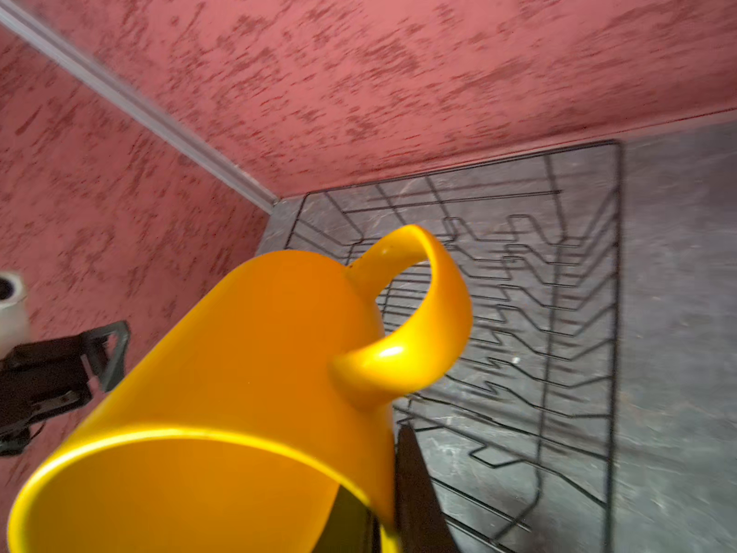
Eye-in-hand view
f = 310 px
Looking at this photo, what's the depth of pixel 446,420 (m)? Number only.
0.382
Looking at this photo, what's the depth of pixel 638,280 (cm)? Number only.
31.7
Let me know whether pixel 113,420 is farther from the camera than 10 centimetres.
no
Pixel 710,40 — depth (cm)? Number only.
28.7
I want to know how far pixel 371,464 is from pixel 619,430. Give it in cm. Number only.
33.7
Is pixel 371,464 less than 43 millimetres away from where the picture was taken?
no
